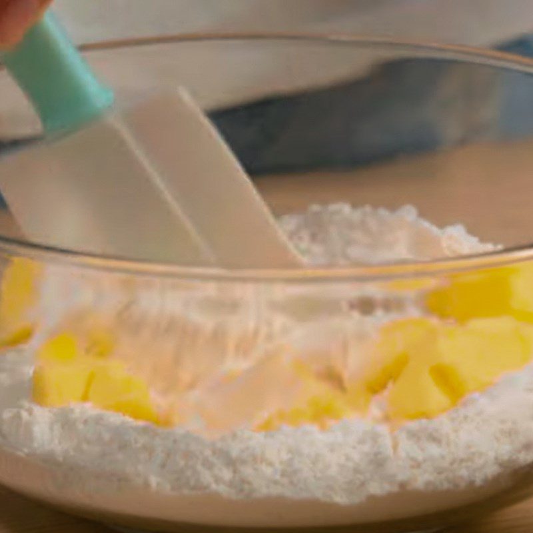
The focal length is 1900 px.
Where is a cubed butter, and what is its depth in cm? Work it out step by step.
Pixel: (120, 392)
Endpoints: (92, 374), (158, 419)
Size in pixels = sqrt((158 - 92)^2 + (419 - 374)^2) = 80 px
Real size: about 2.1 cm
Depth = focal length * real size / size in pixels = 1900 * 2.1 / 80 = 49.9 cm
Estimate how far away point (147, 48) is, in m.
0.65
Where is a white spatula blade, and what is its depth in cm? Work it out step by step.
Pixel: (209, 182)
Endpoints: (146, 101), (272, 266)
Size in pixels = sqrt((272 - 146)^2 + (266 - 101)^2) = 208 px
Real size: about 6.4 cm
Depth = focal length * real size / size in pixels = 1900 * 6.4 / 208 = 58.5 cm
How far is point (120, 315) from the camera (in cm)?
47.8
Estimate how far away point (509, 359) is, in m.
0.49
